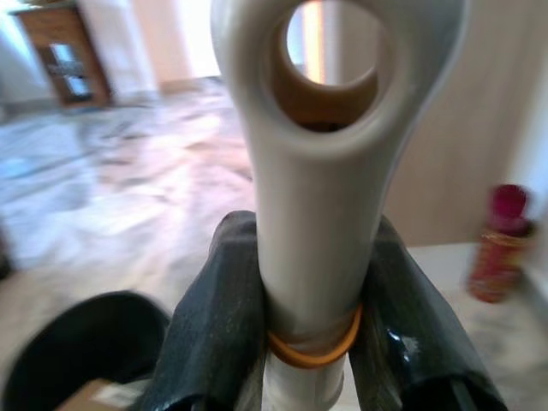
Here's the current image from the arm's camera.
Of point (298, 363) and point (505, 307), the one nearer the lens is point (298, 363).
Point (290, 302) and point (298, 363) are 1.6 centimetres apart.
The estimated distance from point (277, 318) to point (335, 292) is 1.3 centimetres.
The estimated depth of point (277, 318) from the camera is 6.6 centimetres.
The camera sees point (290, 302) at a depth of 6.3 centimetres.
